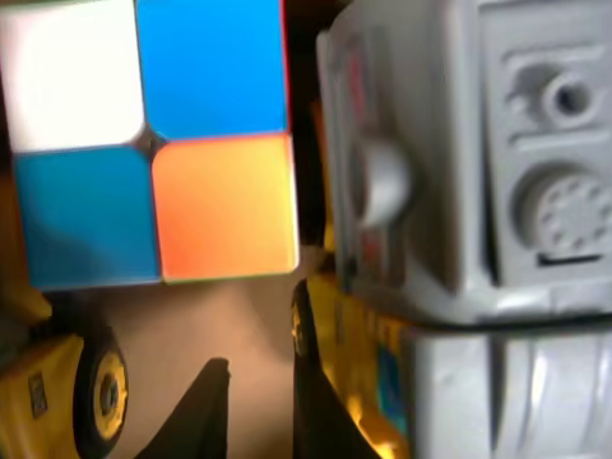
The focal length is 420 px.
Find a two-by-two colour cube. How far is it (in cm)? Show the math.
Location: (145, 80)
Opposite edges: (12, 148), (288, 130)
Size in pixels = √((288 − 12)² + (148 − 130)²) = 277 px
Real size ≈ 4.9 cm
Distance = focal length × real size / size in pixels = 420 × 4.9 / 277 = 7.4 cm
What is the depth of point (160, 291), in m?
0.127
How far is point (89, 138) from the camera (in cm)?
7.2
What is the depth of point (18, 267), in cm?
8.9
